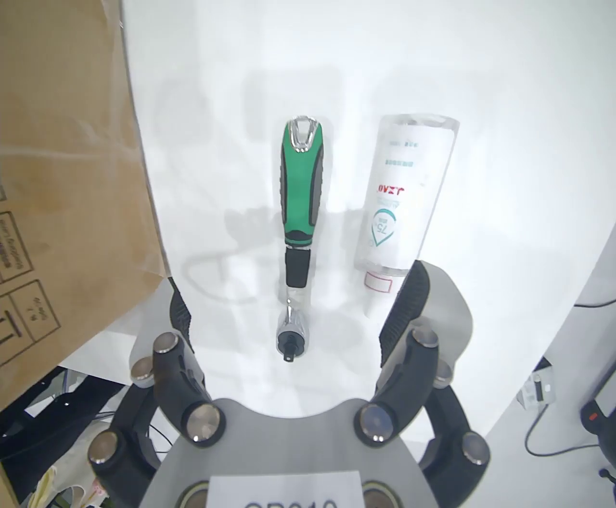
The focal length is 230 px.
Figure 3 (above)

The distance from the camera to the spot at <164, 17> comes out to 15.1 cm.
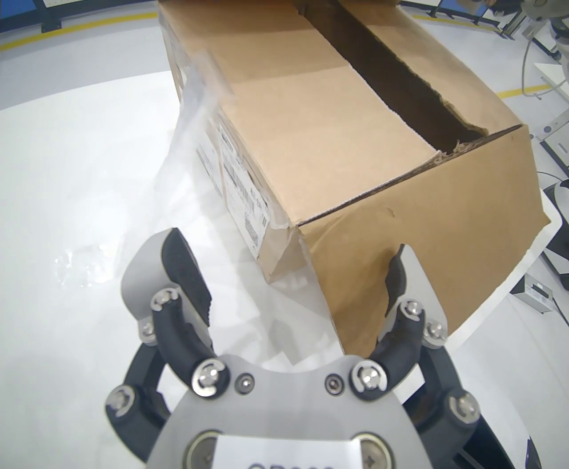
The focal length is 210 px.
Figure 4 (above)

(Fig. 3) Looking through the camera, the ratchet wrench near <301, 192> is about 16.4 cm away.
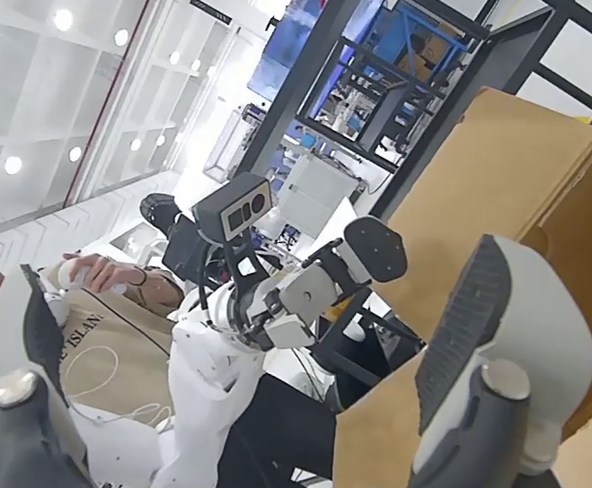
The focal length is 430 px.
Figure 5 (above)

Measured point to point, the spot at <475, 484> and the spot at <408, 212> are 39.1 cm apart.
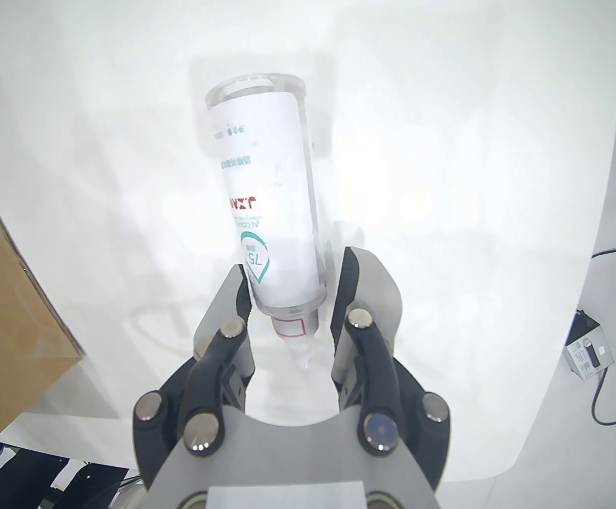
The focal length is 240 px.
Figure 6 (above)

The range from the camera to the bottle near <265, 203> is 9.7 cm.
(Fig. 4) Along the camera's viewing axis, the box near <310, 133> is 12.7 cm out.
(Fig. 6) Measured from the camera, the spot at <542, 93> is 9.7 cm away.
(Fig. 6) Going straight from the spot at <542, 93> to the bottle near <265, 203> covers 13.3 cm.
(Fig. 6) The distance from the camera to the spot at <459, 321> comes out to 14.9 cm.
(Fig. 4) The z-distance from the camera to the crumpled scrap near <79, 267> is 22.0 cm.
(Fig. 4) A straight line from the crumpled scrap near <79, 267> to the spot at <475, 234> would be 37.2 cm long.
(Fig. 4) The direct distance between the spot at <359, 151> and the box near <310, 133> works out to 3.1 cm.
